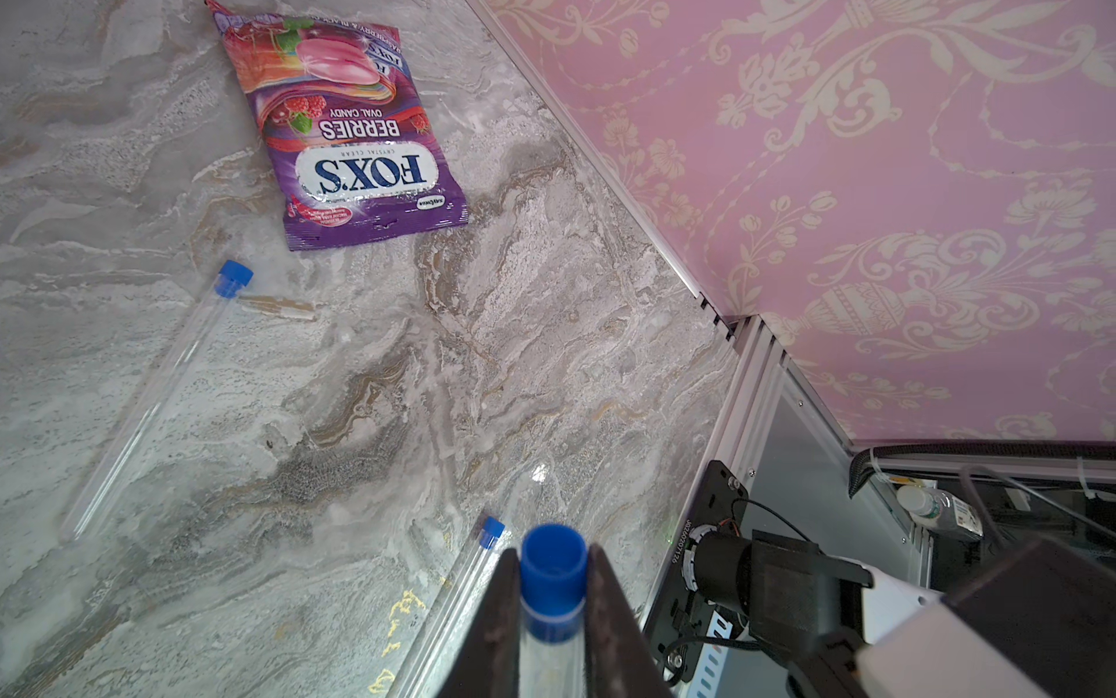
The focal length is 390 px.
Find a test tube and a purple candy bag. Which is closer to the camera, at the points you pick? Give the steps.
Test tube: pixel (99, 492), depth ≈ 21.2 cm
Purple candy bag: pixel (362, 170), depth ≈ 28.2 cm
Comparison: 21.2 < 28.2
Closer to the camera: test tube
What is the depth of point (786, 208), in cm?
44.4
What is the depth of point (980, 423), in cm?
49.7
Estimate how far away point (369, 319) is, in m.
0.296
